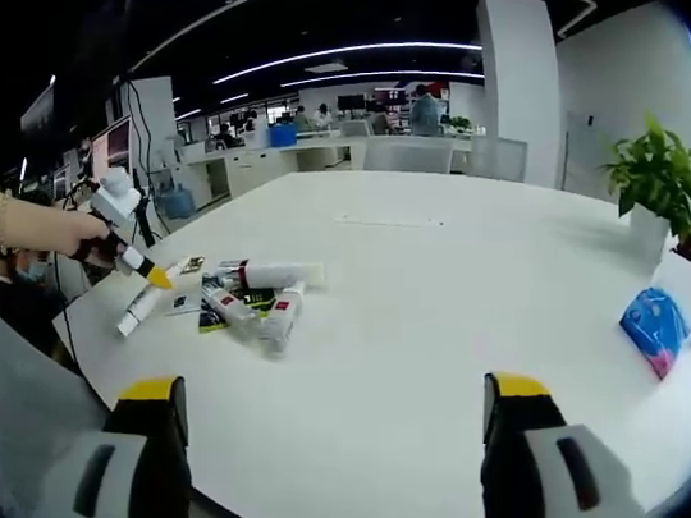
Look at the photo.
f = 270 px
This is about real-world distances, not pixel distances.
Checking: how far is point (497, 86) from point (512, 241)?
225.0cm
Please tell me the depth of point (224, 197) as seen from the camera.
367.6cm
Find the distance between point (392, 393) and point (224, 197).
404.9cm
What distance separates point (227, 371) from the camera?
25.9cm
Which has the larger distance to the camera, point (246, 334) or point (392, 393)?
point (246, 334)
